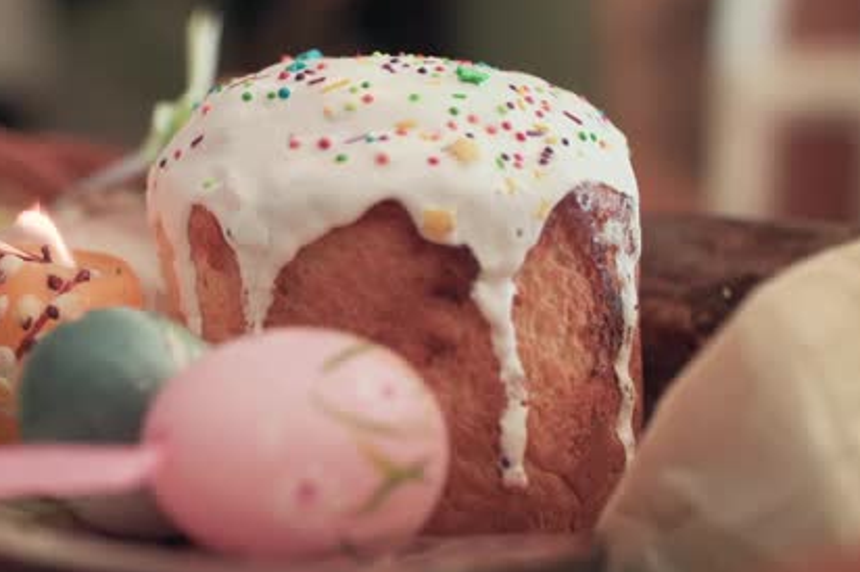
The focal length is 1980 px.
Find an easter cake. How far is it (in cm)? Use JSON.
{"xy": [428, 257], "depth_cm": 42.6}
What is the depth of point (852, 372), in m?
0.377
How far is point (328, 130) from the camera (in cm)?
43.3
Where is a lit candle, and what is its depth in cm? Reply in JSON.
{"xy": [11, 322], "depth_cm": 44.3}
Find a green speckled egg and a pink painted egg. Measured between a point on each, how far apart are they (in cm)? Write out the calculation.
Green speckled egg: pixel (105, 397), depth: about 37.5 cm
Pink painted egg: pixel (299, 447), depth: about 35.6 cm
Offset across the image: about 3.8 cm
Depth offset = 37.5 - 35.6 = 1.9 cm
Total distance = sqrt(offset across the image^2 + depth offset^2) = sqrt(3.8^2 + 1.9^2) = 4.2 cm
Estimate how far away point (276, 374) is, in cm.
36.2
